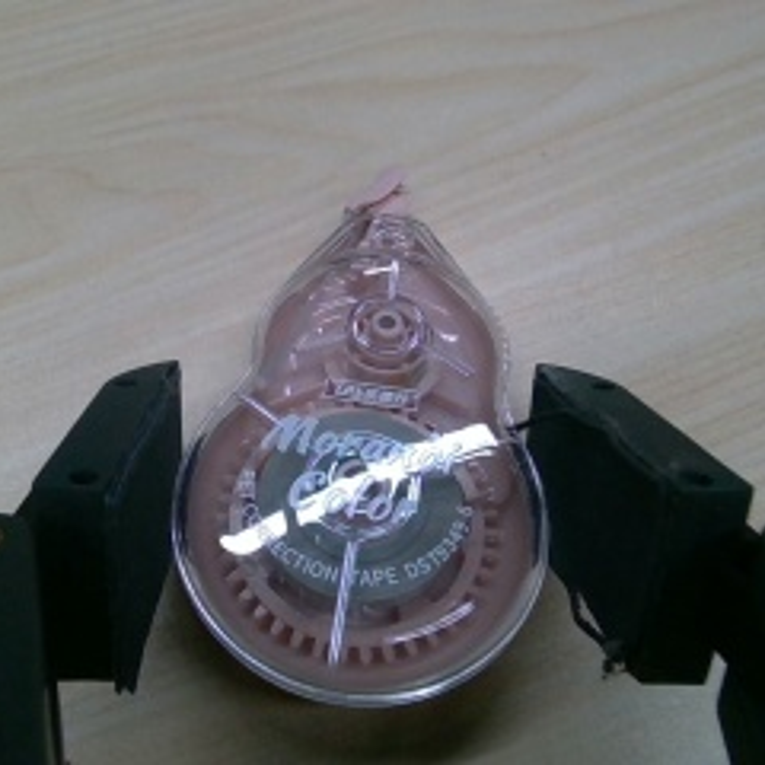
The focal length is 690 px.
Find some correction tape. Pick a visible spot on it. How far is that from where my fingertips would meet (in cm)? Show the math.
Where the fingertips would meet: pixel (359, 429), depth ≈ 11.4 cm
Correction tape: pixel (358, 514), depth ≈ 8.1 cm
Forward = object depth − fingertip depth = 8.1 − 11.4 = -3.3 cm
Right of the fingertips ≈ -0.3 cm
Down from the fingertips ≈ 0.8 cm
Straight-line distance = √(forward² + right² + down²) = √((-3.3)² + (-0.3)² + 0.8²) = 3.4 cm
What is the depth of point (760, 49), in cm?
16.4
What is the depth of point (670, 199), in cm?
14.2
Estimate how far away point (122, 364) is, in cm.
12.9
